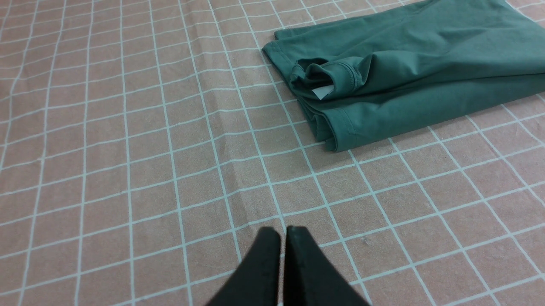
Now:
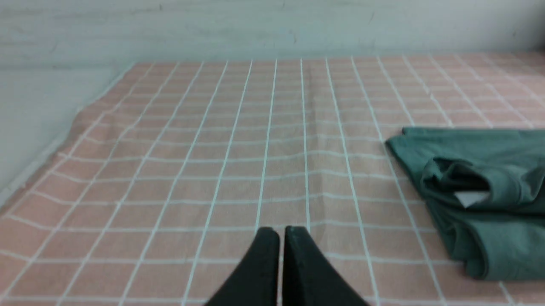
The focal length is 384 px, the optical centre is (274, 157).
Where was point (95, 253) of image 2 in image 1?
[40, 206]
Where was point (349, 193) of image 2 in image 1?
[240, 105]
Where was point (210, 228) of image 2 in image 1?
[132, 161]
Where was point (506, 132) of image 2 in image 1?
[355, 22]
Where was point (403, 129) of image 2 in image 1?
[275, 33]
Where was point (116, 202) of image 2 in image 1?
[39, 159]
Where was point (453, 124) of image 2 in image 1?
[315, 20]
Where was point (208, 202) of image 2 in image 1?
[122, 138]
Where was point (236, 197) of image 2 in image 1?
[146, 129]
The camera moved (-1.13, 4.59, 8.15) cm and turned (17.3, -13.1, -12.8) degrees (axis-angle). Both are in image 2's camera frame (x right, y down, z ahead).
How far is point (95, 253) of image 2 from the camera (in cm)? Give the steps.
In image 1: (40, 206)
Lens distortion: small
Without the rotation = (40, 206) rotated by (-17.3, 13.1, 12.8) degrees = (120, 276)
Parallax in x = 120 - 95 = 25 px
Pixels from centre = 120 - 274 = -154 px
Depth = (focal length × move right - pixels from centre × move ahead) / parallax = (384 × (-1.13) - (-154) × 8.15) / 25 = (-433.92 - (-1255.1)) / 25 = 821.18 / 25 = 32.8 cm
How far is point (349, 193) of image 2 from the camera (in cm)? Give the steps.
In image 1: (240, 105)
Lens distortion: small
Without the rotation = (240, 105) rotated by (-17.3, 13.1, 12.8) degrees = (328, 225)
Parallax in y = 225 - 193 = 32 px
Pixels from centre = 225 - 157 = 68 px
Depth = (focal length × move down - pixels from centre × move ahead) / parallax = (384 × 4.59 - 68 × 8.15) / 32 = (1762.56 - 554.2) / 32 = 1208.36 / 32 = 37.8 cm
